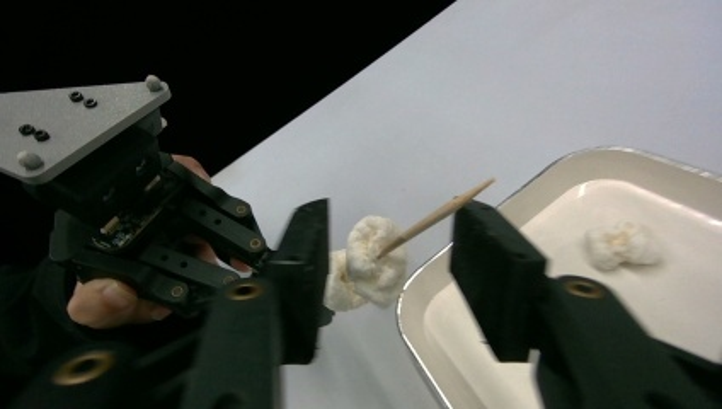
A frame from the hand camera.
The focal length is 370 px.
**Question:** camera to the spot at (79, 200) distance pls
**Answer:** 15.2 cm

**Question:** camera to the spot at (583, 169) distance pls
**Answer:** 20.2 cm

**Question:** camera to the spot at (702, 19) distance pls
**Answer:** 24.7 cm

**Question:** camera to the spot at (145, 299) distance pls
**Answer:** 18.2 cm

**Question:** camera to the spot at (496, 370) distance pls
**Answer:** 16.5 cm

**Question:** camera to the spot at (641, 290) distance pls
**Answer:** 15.6 cm

**Question:** Give me the range from the camera to the spot at (583, 307).
**Answer:** 6.2 cm

